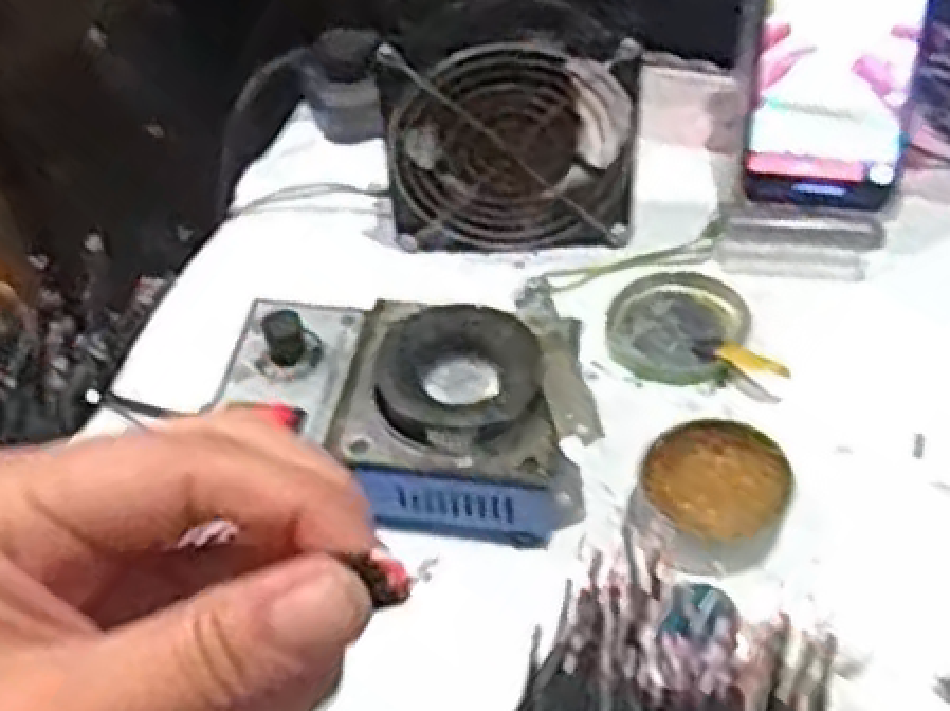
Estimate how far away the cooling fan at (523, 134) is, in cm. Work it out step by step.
Endpoints: (385, 147), (634, 147)
Real size ~ 11.8 cm
Size in pixels = 634 - 385 = 249 px
Focal length ~ 1290 px
Distance = focal length * real size / size in pixels = 1290 * 11.8 / 249 = 61.1 cm
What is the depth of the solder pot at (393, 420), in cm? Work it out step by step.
Endpoints: (214, 403), (563, 450)
Real size ~ 15.0 cm
Size in pixels = sqrt((563 - 214)**2 + (450 - 403)**2) = 352 px
Distance = focal length * real size / size in pixels = 1290 * 15.0 / 352 = 55.0 cm
